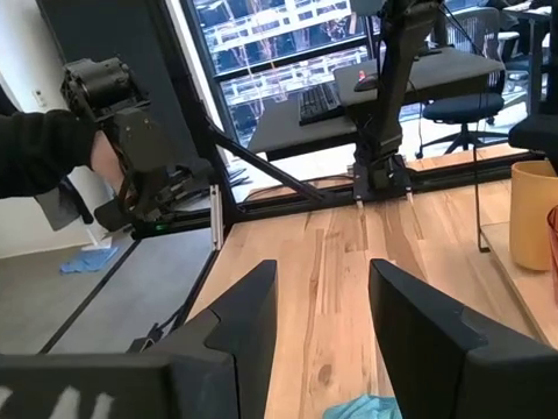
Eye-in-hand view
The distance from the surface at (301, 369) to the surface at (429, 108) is 111.0 inches.
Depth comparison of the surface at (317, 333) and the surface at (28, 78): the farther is the surface at (28, 78).
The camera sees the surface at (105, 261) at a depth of 119.1 inches.
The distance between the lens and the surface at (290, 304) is 24.5 inches.
